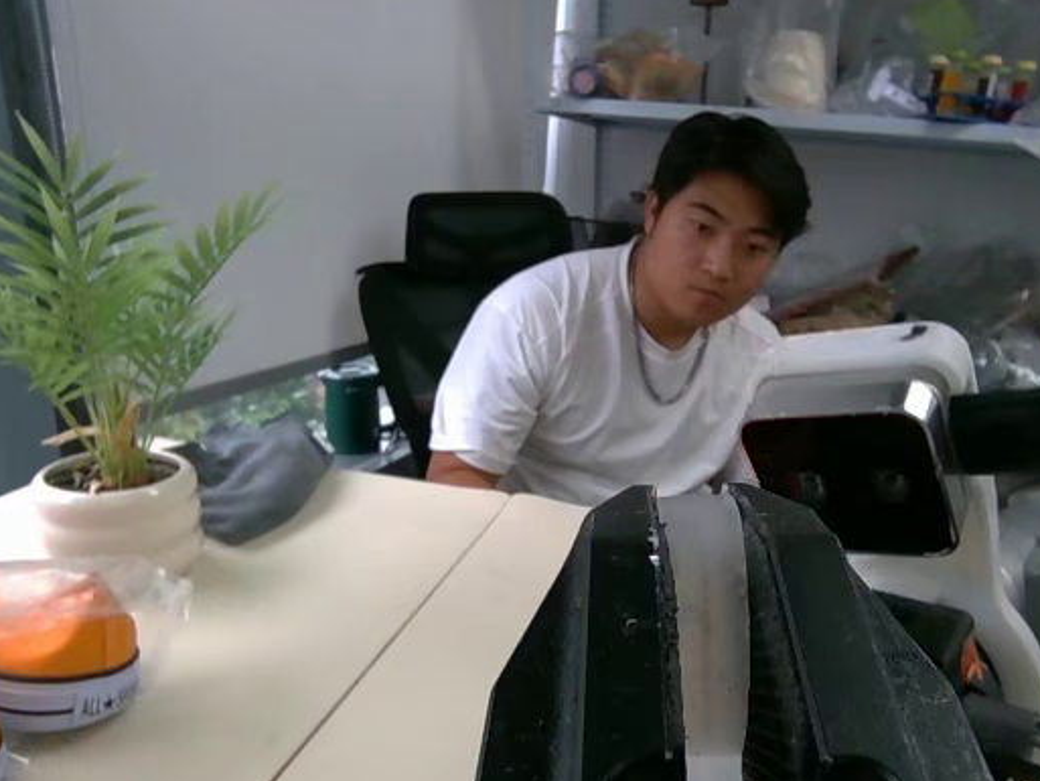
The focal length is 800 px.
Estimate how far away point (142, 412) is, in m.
0.51
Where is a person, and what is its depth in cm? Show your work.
Location: (633, 349)
Endpoints: (503, 282), (780, 335)
Span in pixels = sqrt((780 - 503)^2 + (335 - 282)^2) = 282 px
True span: about 40.3 cm
Depth = focal length * true span / span in pixels = 800 * 40.3 / 282 = 114.3 cm
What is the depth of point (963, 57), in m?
1.42
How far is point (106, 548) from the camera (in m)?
0.48
